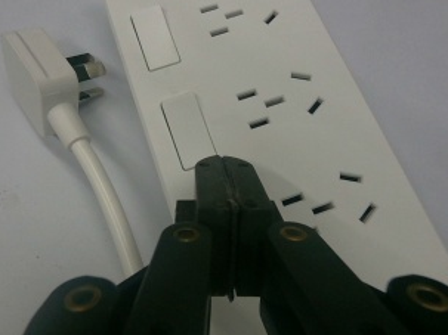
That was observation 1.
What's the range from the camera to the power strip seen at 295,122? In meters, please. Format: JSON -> {"answer_m": 0.124}
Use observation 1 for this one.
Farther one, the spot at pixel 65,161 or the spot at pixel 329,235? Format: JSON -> {"answer": "spot at pixel 65,161"}
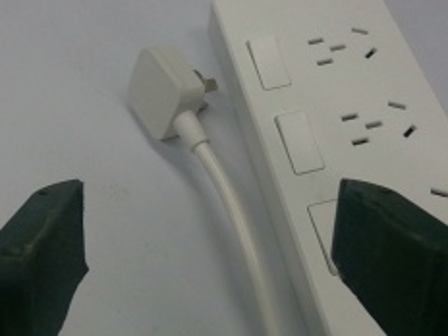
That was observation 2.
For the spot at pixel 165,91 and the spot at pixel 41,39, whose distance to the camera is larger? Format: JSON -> {"answer": "spot at pixel 41,39"}
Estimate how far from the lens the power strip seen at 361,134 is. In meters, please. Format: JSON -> {"answer_m": 0.197}
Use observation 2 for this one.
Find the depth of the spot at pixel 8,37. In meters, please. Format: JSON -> {"answer_m": 0.238}
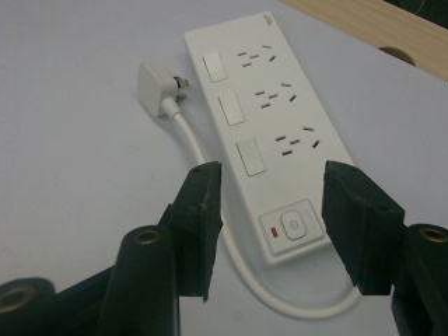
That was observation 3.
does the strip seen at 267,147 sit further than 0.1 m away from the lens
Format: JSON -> {"answer": true}
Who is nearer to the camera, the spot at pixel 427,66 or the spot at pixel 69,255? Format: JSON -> {"answer": "spot at pixel 69,255"}
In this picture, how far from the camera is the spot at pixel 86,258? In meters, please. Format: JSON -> {"answer_m": 0.228}
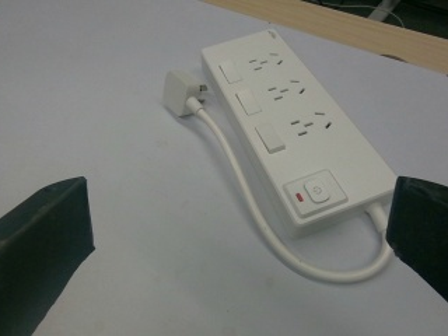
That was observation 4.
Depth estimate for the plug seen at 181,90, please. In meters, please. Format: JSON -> {"answer_m": 0.282}
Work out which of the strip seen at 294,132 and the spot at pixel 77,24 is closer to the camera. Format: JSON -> {"answer": "strip seen at 294,132"}
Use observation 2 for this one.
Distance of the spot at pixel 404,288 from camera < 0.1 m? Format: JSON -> {"answer": true}
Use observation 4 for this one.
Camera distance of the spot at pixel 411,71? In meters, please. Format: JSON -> {"answer_m": 0.318}
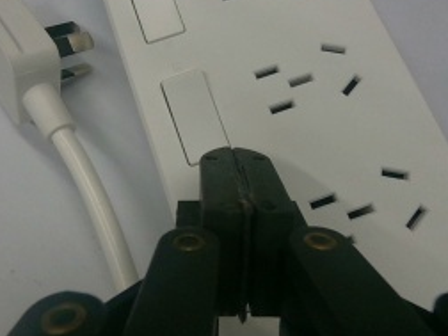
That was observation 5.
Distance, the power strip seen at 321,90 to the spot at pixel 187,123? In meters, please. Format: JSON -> {"answer_m": 0.043}
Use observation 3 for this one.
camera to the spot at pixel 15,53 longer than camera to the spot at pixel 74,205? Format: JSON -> {"answer": true}
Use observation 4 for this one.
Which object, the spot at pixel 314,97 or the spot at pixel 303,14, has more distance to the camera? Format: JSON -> {"answer": "spot at pixel 303,14"}
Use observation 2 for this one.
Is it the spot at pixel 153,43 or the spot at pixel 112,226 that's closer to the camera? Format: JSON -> {"answer": "spot at pixel 112,226"}
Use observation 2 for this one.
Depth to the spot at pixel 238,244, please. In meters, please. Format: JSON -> {"answer_m": 0.181}
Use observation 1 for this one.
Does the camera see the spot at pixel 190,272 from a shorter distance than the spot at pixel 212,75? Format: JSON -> {"answer": true}
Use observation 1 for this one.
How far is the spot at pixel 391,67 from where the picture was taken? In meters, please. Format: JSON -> {"answer_m": 0.162}
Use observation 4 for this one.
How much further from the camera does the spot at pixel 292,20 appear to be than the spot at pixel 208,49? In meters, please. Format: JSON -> {"answer_m": 0.080}
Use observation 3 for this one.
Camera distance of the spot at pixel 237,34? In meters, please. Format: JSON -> {"answer_m": 0.271}
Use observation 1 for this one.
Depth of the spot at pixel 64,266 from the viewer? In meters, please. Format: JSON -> {"answer_m": 0.130}
